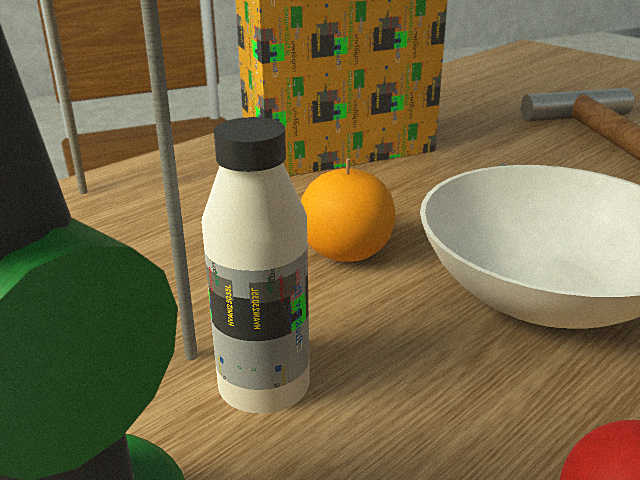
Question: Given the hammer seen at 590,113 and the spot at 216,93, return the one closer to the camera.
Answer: hammer seen at 590,113

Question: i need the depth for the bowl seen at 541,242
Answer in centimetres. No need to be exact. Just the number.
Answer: 47

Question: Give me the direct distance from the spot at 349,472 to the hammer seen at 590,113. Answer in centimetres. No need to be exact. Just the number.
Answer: 49

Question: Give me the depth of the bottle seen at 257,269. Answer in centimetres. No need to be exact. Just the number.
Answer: 30

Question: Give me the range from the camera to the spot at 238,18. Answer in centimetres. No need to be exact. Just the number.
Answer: 56

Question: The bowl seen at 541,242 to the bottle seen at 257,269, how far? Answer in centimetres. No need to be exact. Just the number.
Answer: 25

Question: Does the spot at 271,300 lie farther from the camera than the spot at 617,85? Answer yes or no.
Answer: no

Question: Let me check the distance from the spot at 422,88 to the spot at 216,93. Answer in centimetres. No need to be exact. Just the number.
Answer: 136

